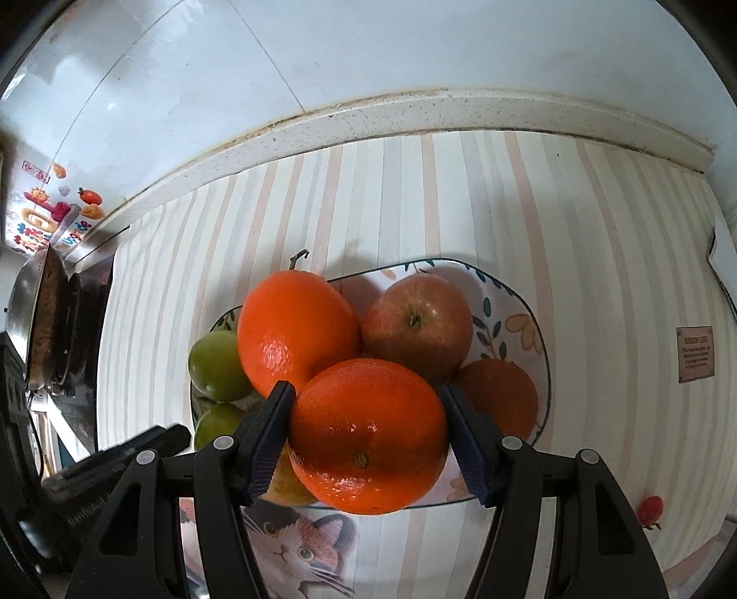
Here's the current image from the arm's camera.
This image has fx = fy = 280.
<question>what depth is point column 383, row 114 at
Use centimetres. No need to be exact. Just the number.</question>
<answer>23</answer>
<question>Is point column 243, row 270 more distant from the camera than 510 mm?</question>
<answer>No.</answer>
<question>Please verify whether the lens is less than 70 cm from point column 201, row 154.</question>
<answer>Yes.</answer>
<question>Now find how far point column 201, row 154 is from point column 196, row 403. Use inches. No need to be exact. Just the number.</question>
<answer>12</answer>
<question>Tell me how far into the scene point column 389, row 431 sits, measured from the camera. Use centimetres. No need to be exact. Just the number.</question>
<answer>8</answer>
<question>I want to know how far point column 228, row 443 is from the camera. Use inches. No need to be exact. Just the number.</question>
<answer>3</answer>
